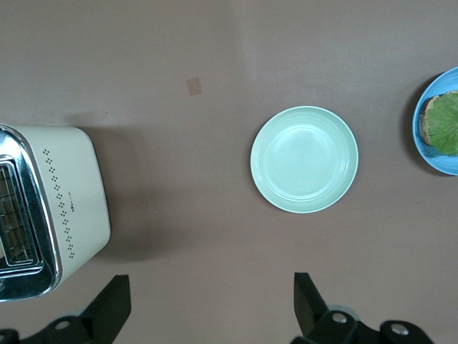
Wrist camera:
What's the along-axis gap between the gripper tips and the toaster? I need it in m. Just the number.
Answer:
0.222
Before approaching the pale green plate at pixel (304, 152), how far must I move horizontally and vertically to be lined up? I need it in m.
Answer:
right by 0.149, up by 0.073
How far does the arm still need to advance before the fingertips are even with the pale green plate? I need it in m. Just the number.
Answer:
0.372
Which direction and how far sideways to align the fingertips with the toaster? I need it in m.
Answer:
left by 0.239
